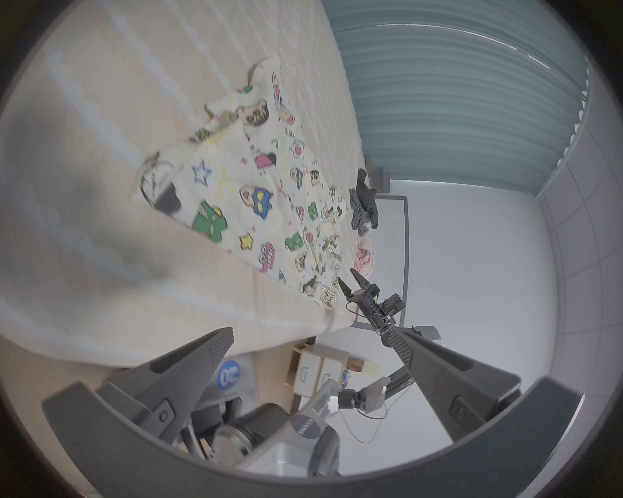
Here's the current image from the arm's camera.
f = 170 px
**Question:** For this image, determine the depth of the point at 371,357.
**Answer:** It's 1.33 metres away.

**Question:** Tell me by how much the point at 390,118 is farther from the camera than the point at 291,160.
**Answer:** By about 0.93 metres.

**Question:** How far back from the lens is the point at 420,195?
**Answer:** 1.74 metres or so.

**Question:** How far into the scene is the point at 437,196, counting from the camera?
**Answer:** About 1.67 metres from the camera.

